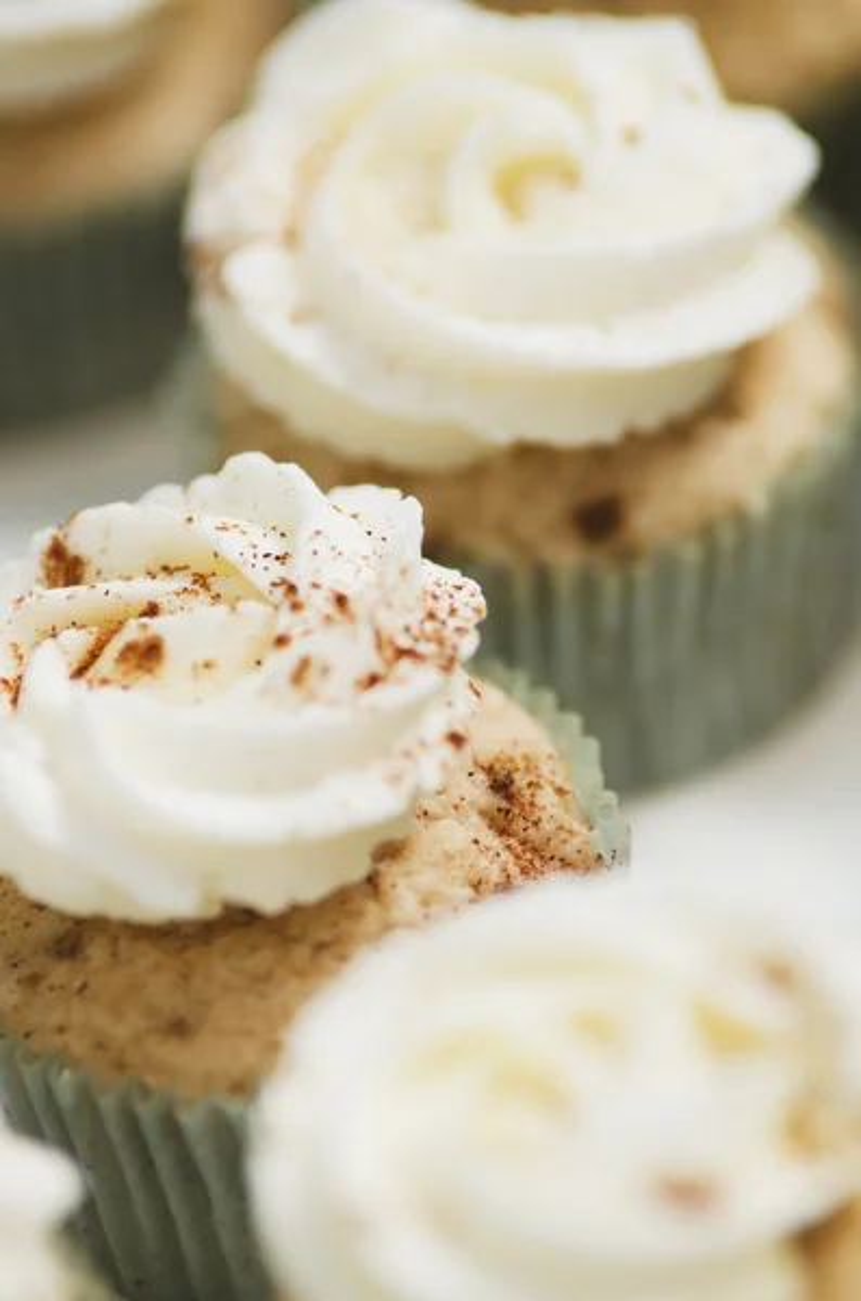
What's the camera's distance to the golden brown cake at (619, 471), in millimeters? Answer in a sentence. Measured from the camera, the golden brown cake at (619, 471) is 339 millimeters away.
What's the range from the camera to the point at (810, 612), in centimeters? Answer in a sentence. The camera is separated from the point at (810, 612) by 36.1 centimeters.
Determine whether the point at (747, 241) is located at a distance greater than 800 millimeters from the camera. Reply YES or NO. NO
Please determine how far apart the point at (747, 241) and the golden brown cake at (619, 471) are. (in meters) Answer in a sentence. As the crow flies, the point at (747, 241) to the golden brown cake at (619, 471) is 0.027 meters.
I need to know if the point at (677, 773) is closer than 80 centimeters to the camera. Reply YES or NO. YES
